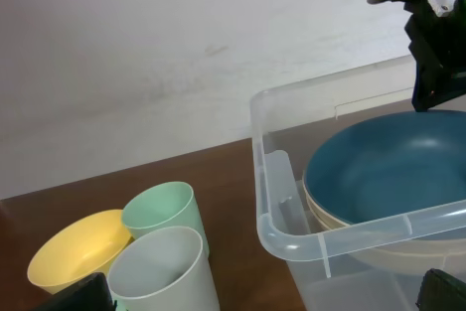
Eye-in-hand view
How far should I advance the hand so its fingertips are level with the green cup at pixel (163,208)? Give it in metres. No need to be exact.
About 0.24 m.

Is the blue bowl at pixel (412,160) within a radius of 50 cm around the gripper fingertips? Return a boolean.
True

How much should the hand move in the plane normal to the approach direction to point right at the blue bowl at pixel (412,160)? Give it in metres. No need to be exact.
Right: 0.16 m, down: 0.08 m.

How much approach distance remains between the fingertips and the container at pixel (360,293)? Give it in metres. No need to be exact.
About 0.08 m.

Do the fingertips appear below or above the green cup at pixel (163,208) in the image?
Below.

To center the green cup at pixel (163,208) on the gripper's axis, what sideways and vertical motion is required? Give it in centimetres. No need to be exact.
Left: 12 cm, down: 12 cm.

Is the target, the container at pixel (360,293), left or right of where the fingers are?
Right.

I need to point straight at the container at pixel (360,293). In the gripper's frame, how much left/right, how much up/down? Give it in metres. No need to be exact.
Right: 0.06 m, down: 0.08 m.

